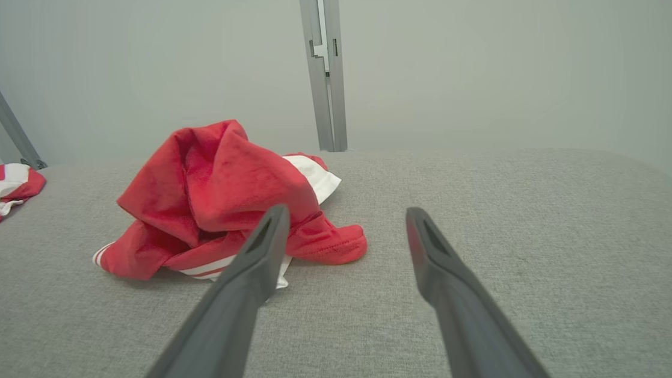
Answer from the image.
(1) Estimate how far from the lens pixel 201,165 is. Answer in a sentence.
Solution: It's 21.4 cm away.
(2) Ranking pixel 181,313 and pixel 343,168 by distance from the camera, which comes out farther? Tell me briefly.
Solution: Pixel 343,168, by depth.
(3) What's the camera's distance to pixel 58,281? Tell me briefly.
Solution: 26.1 cm from the camera.
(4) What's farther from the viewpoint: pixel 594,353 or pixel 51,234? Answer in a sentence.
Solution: Pixel 51,234 is deeper.
